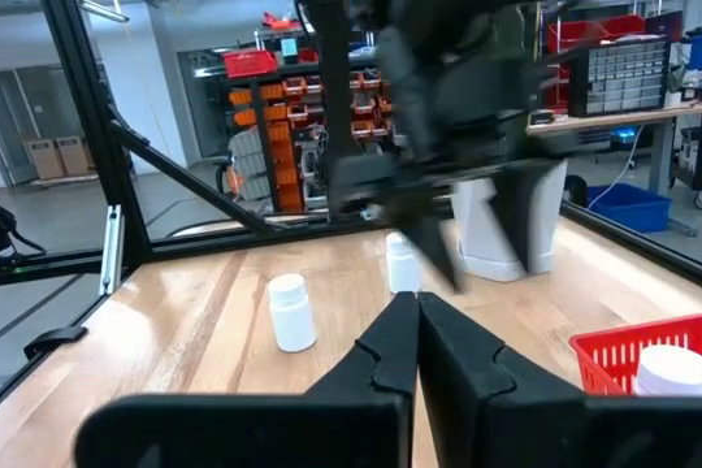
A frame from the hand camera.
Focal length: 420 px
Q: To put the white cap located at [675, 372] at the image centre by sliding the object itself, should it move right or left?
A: left
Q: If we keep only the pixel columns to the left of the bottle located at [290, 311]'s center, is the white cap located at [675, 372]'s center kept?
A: no
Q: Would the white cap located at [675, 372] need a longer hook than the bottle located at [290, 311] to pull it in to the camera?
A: no
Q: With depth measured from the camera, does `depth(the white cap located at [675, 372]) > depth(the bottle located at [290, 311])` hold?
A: no
